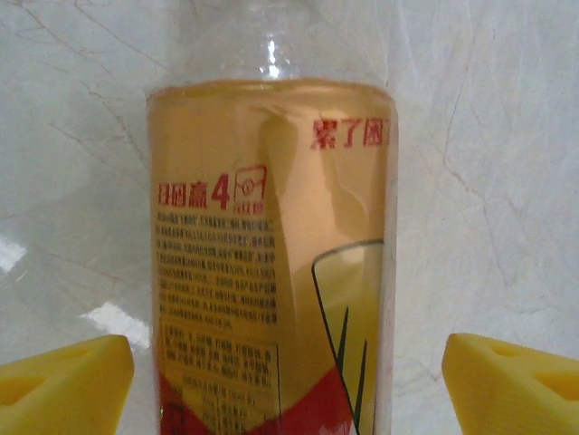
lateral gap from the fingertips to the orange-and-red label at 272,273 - left by 0.3 cm
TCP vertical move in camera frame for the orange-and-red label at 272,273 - up
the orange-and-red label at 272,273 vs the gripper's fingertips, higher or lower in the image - higher
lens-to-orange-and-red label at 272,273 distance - 6.8 cm
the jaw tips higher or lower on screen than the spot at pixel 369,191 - lower
